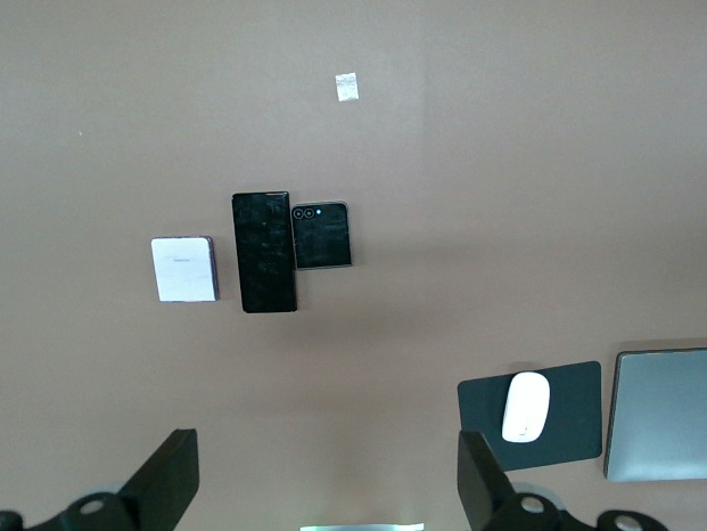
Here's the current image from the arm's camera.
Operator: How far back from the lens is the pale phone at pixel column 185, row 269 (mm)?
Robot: 565
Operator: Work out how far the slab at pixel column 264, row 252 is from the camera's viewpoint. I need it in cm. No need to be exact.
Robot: 57
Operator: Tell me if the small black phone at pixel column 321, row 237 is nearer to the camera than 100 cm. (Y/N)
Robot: Y.
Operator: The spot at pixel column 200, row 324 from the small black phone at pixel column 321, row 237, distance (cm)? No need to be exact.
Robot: 21
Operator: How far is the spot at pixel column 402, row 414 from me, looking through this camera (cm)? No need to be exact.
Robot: 63
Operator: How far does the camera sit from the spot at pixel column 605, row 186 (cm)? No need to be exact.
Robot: 56
